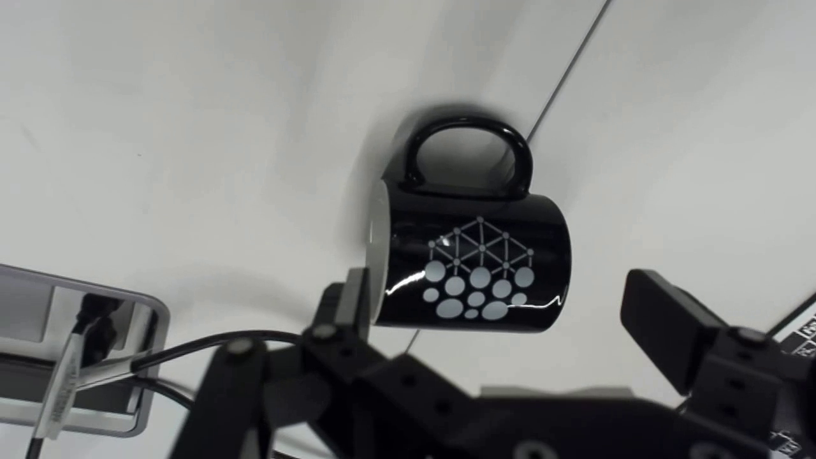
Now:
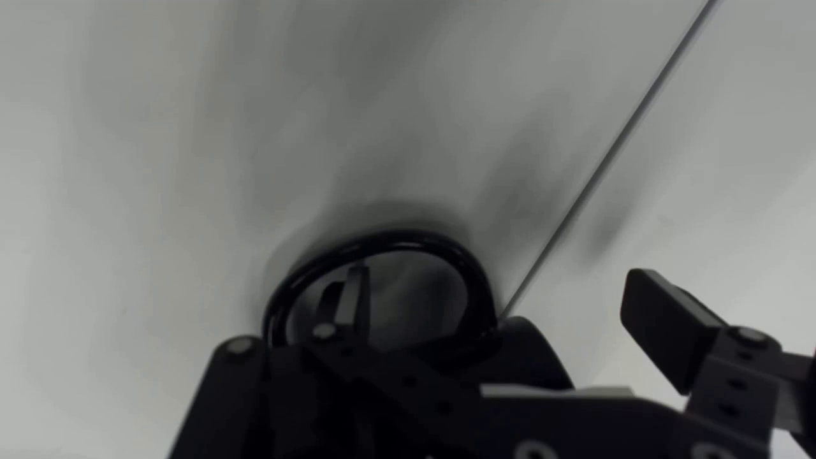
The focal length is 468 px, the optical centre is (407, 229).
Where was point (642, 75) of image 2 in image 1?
[588, 20]
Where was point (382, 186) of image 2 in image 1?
[429, 97]
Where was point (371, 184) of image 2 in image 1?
[423, 96]
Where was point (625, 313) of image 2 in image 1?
on the gripper
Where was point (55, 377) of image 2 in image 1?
[238, 221]
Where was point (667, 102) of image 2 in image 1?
[605, 37]
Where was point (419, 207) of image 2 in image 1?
[451, 110]
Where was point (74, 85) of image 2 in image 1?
[263, 42]
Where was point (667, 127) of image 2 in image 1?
[606, 53]
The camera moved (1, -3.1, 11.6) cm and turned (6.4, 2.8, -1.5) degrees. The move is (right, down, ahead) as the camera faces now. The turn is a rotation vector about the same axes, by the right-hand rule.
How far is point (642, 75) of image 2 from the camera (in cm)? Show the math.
Same point in image 1: (588, 20)
Lens distortion: small
Corrected for the turn = (588, 20) rotated by (-6.4, -2.8, 1.5) degrees = (560, 87)
Disparity in x = 560 − 642 = -82 px
Pixels from centre = 560 − 407 = 153 px
Depth = (focal length × move right − pixels from centre × move ahead) ÷ disparity = (468 × 1 − 153 × 11.6) ÷ (-82) = (468 − 1774.8) ÷ (-82) = -1306.8 ÷ (-82) = 15.9 cm
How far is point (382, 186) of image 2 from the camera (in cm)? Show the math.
Same point in image 1: (429, 97)
Lens distortion: small
Corrected for the turn = (429, 97) rotated by (-6.4, -2.8, 1.5) degrees = (409, 152)
Disparity in y = 152 − 186 = -34 px
Pixels from centre = 152 − 229 = -77 px
Depth = (focal length × move down − pixels from centre × move ahead) ÷ disparity = (468 × (-3.1) − (-77) × 11.6) ÷ (-34) = (-1450.8 − (-893.2)) ÷ (-34) = -557.6 ÷ (-34) = 16.4 cm
